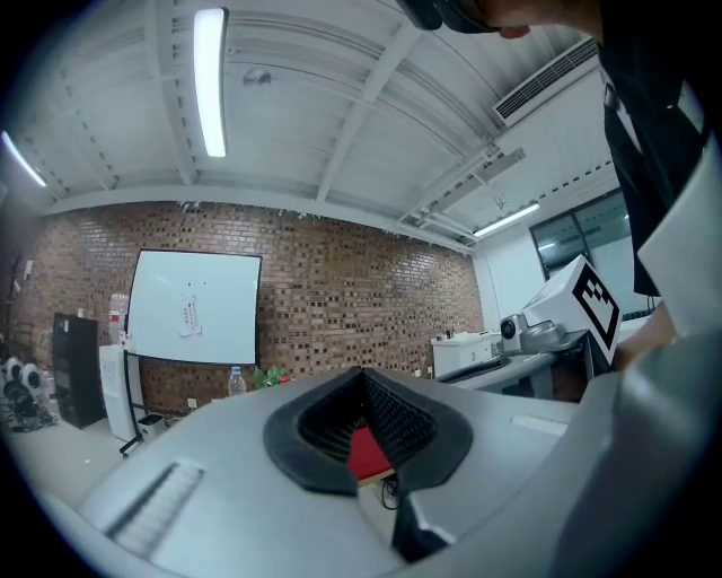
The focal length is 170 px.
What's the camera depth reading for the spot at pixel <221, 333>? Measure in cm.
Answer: 110 centimeters
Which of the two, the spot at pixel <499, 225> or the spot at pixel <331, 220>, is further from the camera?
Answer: the spot at pixel <499, 225>
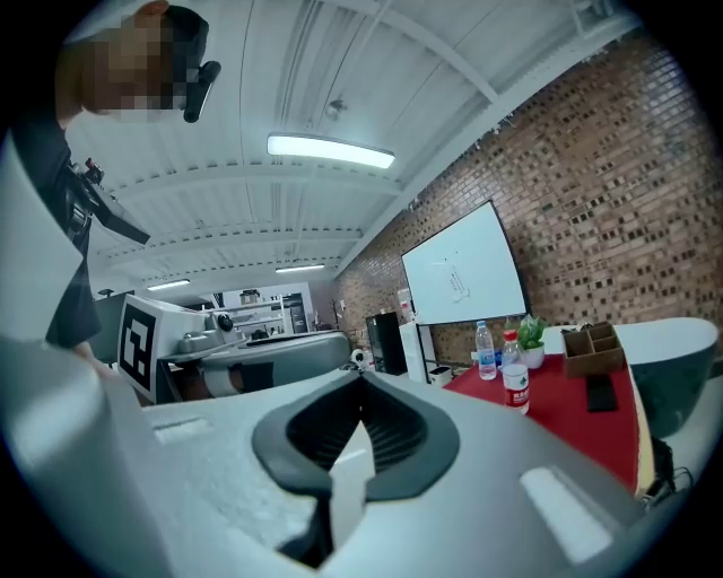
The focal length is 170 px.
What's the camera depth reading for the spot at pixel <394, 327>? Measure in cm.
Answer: 287 centimeters
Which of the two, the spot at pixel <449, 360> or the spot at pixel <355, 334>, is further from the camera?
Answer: the spot at pixel <355, 334>
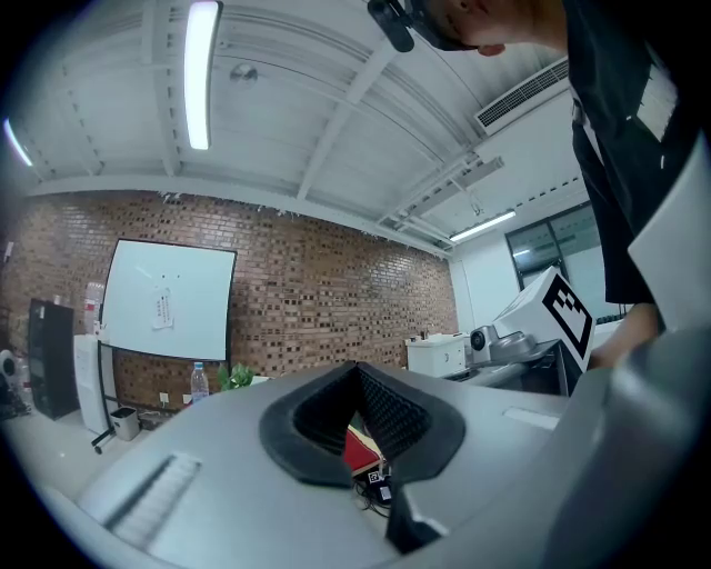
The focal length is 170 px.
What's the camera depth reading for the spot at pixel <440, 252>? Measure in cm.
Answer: 371 centimeters
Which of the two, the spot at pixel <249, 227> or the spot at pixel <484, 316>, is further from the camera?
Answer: the spot at pixel <484, 316>
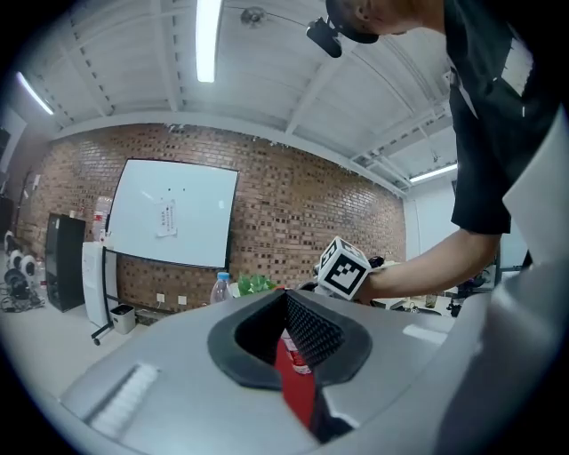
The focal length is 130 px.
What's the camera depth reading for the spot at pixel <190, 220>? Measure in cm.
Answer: 101 centimeters
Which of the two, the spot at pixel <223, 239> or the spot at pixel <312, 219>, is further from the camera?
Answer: the spot at pixel <312, 219>
